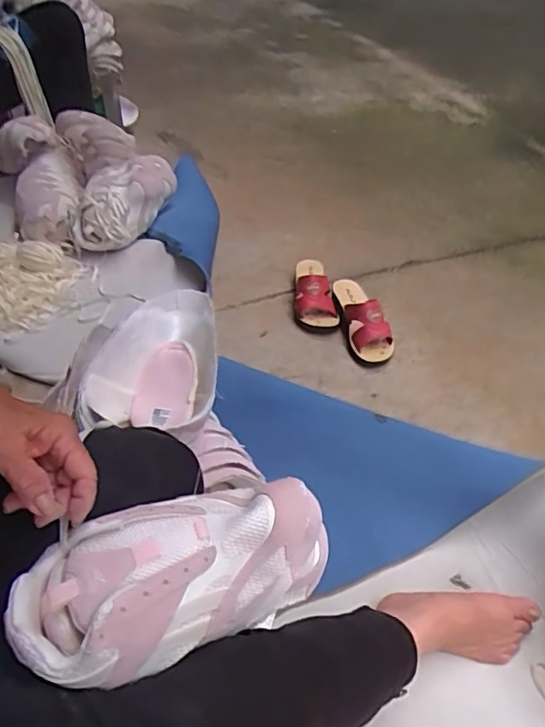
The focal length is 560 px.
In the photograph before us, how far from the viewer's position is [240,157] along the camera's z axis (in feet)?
5.61

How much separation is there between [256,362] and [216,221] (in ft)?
1.54

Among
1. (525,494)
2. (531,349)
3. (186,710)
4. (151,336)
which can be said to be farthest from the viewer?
(531,349)

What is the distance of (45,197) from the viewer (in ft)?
4.04

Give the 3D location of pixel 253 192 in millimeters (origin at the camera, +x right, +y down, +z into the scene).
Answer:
(-54, -481, 1565)

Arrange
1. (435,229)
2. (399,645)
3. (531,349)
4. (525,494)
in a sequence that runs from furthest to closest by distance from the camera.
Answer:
1. (435,229)
2. (531,349)
3. (525,494)
4. (399,645)

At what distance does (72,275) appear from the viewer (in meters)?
1.26

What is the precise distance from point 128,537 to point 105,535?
0.02m

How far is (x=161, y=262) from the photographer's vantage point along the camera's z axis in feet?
4.18

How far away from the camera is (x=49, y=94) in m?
1.44

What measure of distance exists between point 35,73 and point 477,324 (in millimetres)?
1203

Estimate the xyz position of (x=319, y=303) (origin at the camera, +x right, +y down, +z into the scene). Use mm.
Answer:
(96, -124, 1145)

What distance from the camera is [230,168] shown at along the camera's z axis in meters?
1.65

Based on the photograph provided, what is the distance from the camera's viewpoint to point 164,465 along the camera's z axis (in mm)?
533

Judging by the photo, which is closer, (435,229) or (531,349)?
(531,349)

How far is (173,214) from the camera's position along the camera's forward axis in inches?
55.56

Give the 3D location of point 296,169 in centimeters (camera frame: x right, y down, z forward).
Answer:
(6.9, -57.1, 163.7)

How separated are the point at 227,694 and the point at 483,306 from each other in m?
0.98

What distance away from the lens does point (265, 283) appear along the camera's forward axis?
4.109ft

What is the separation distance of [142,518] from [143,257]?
3.118 ft

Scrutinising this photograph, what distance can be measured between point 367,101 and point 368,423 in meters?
1.52

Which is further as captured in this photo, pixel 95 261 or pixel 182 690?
pixel 95 261

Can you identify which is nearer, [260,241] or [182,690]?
[182,690]
